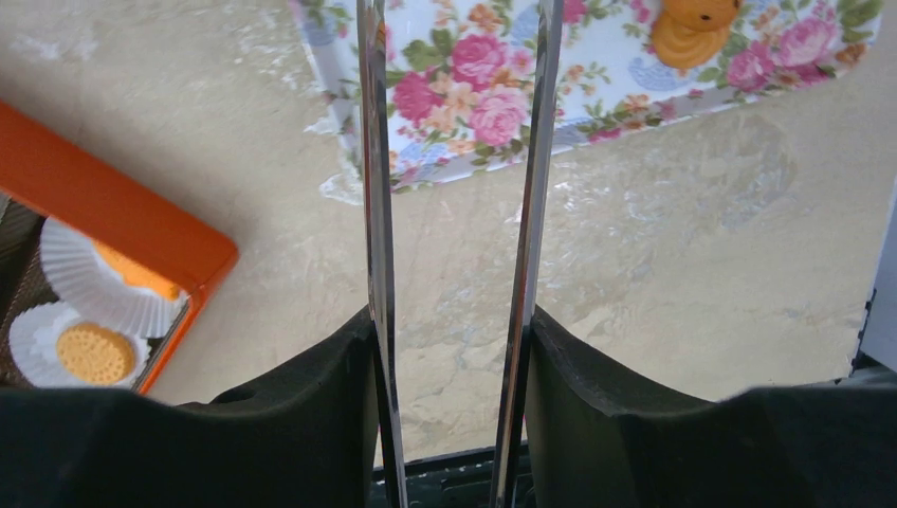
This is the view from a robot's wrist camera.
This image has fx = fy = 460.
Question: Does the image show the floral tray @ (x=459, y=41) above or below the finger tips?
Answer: In the image, the floral tray @ (x=459, y=41) is above the finger tips.

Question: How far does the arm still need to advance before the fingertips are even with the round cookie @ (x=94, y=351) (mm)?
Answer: Around 64 mm to go.

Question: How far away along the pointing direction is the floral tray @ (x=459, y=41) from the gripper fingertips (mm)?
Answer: 165 mm along the approach axis.

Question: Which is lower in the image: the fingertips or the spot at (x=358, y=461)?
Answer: The spot at (x=358, y=461) is lower in the image.

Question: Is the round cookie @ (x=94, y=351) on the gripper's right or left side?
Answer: Should be left.

